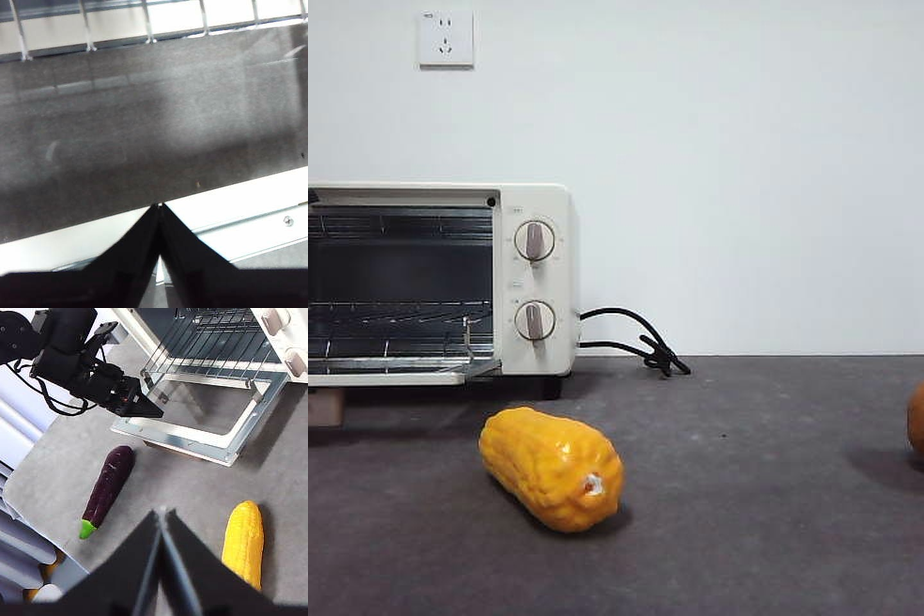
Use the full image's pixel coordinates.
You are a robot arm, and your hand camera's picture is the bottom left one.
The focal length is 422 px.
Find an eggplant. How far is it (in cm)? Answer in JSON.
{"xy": [104, 489], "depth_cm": 68.2}
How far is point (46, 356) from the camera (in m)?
0.528
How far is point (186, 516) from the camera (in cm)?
59.9
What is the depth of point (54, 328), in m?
0.528
